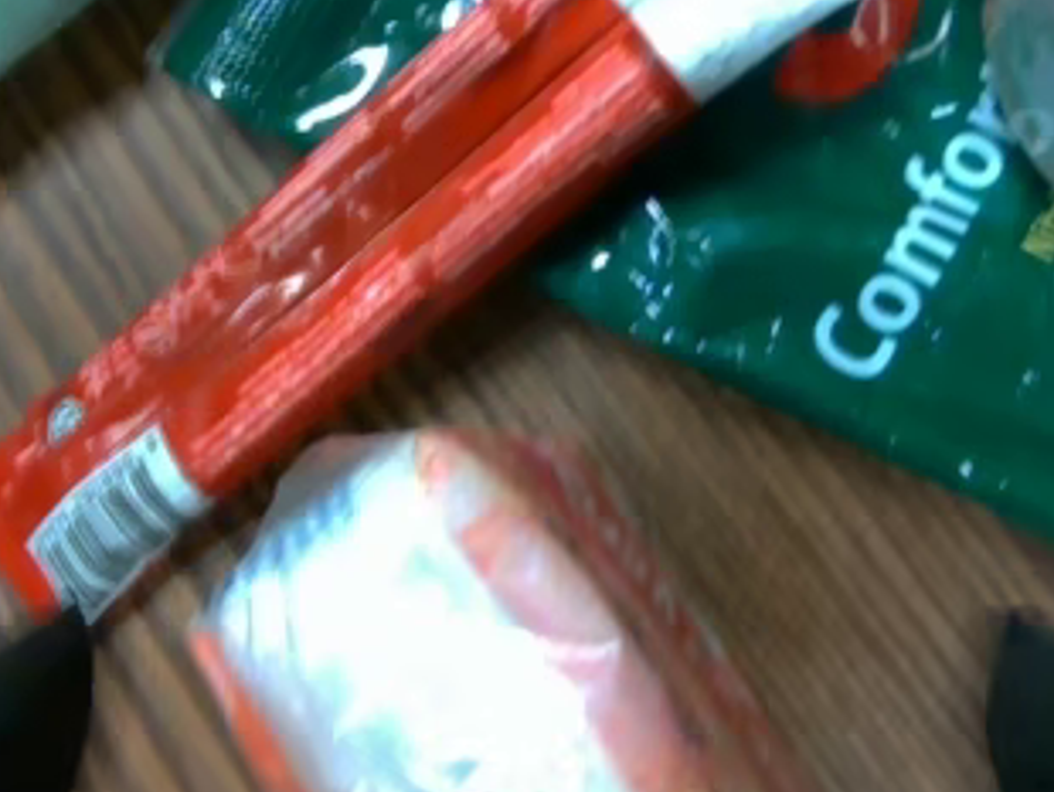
Prompt: How wide does the barcode at (110, 531) measure? Answer in cm.
Response: 1.3 cm

Prompt: Please compute the straight-line distance between the green pouch at (841, 253) and the small red-silver packet at (487, 701). Answer in cm.
Response: 7.8 cm

Prompt: What's the depth to the small red-silver packet at (487, 701)? Answer in cm.
Response: 7.7 cm

